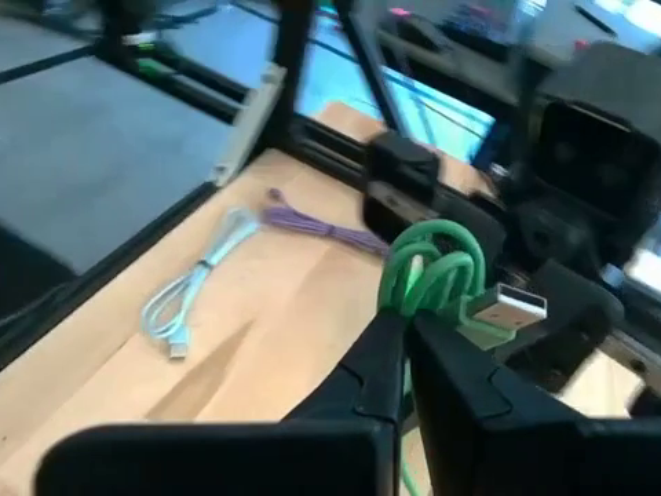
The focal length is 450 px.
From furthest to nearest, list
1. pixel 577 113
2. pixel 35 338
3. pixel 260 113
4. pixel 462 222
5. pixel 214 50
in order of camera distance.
pixel 214 50, pixel 260 113, pixel 35 338, pixel 462 222, pixel 577 113

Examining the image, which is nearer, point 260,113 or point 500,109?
point 260,113

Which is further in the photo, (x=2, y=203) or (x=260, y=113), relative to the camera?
(x=2, y=203)

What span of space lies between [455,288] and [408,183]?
0.111 meters

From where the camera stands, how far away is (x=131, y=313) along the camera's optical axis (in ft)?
1.267

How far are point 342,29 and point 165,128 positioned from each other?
1.602 meters

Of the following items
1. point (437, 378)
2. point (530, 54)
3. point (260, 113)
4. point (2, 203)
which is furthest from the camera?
point (2, 203)

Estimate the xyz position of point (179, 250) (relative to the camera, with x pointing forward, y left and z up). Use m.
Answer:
(0.443, 0.143, -0.002)

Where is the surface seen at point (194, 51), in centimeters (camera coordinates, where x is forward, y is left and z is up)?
(244.7, 71.8, 104.8)

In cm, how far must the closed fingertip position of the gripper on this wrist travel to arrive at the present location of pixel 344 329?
32.0

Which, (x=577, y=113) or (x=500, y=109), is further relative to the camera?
(x=500, y=109)

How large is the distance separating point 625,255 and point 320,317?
29.3 cm

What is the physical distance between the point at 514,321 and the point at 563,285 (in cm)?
5.7

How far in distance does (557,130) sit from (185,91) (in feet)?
1.828

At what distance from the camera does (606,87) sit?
5.75 inches

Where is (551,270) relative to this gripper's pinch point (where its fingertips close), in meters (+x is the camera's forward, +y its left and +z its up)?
(0.044, -0.058, 0.011)

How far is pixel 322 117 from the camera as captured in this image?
66.0 cm

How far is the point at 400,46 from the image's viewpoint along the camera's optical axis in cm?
78.4

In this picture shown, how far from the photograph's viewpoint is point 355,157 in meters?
0.599

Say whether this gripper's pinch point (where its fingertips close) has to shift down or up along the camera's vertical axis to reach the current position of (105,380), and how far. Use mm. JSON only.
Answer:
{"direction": "down", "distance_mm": 80}

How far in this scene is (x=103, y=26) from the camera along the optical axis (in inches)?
23.66

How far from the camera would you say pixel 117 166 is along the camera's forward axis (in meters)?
1.680

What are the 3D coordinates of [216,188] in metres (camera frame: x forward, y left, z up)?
(0.514, 0.126, 0.067)

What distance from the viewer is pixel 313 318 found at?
1.388 feet

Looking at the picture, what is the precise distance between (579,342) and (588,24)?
3.403ft

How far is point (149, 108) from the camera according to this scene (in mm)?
1972

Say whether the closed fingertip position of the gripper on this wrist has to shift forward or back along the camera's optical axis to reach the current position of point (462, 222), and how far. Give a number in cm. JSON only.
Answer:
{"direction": "forward", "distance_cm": 6.9}
